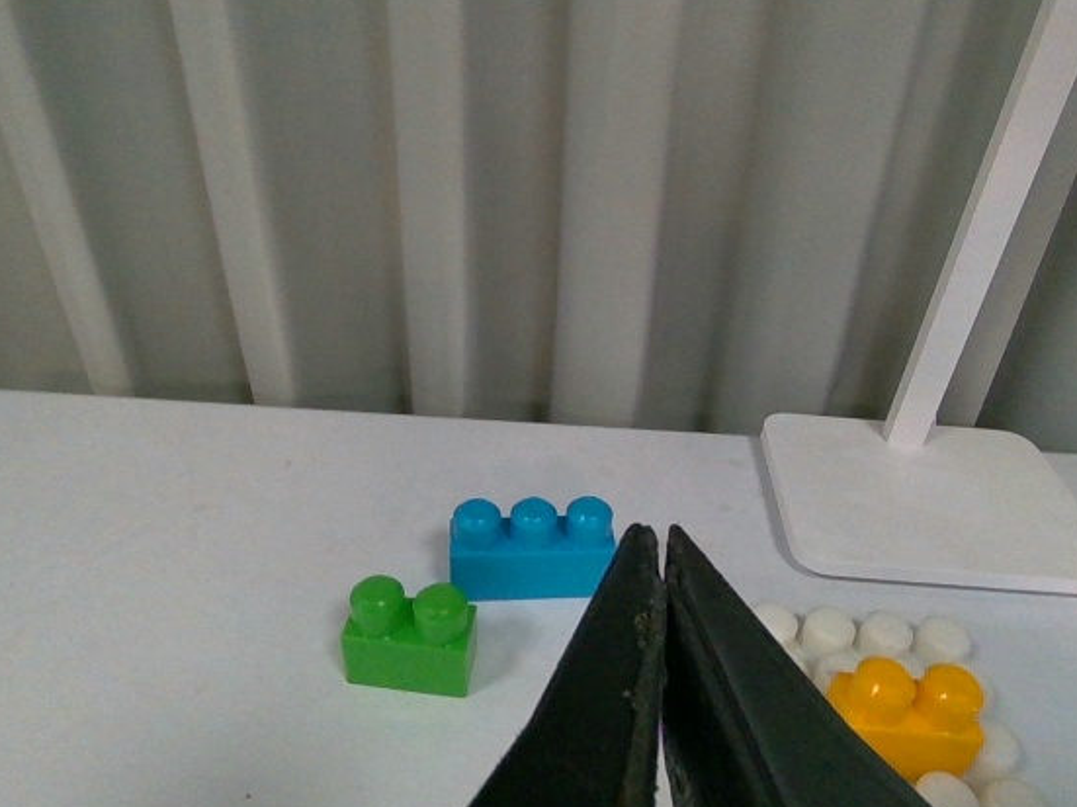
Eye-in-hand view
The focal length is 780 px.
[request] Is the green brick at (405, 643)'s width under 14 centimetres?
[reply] Yep.
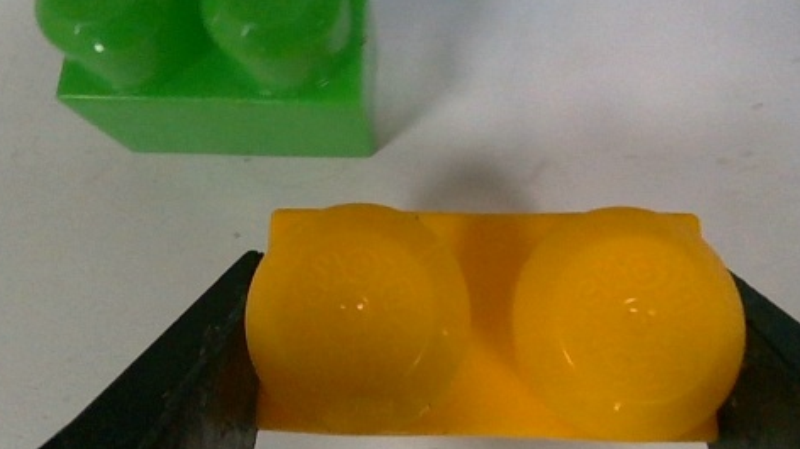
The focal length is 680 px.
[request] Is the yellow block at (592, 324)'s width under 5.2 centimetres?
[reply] Yep.
